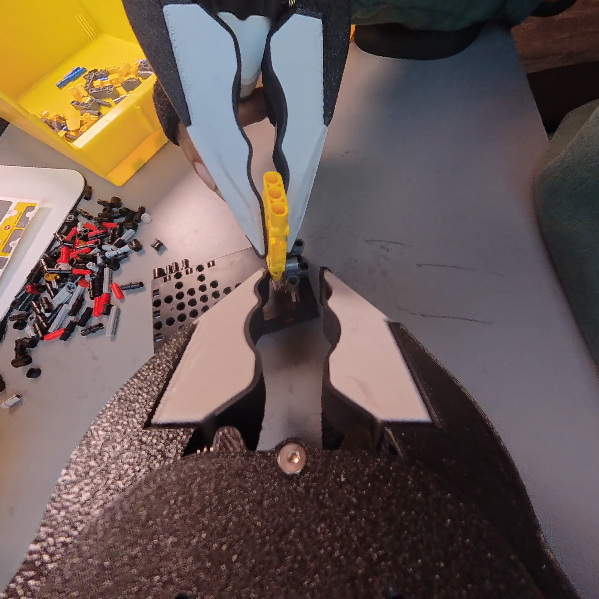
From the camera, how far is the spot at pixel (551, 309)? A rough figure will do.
16cm, roughly.
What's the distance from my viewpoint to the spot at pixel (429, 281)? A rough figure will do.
Approximately 17cm.
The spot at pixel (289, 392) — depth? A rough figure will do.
Its depth is about 16cm.
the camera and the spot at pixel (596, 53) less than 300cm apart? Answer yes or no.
yes
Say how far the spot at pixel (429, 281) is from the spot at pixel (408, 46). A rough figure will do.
About 25cm, straight-line.
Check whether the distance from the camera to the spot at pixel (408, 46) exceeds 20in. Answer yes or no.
no
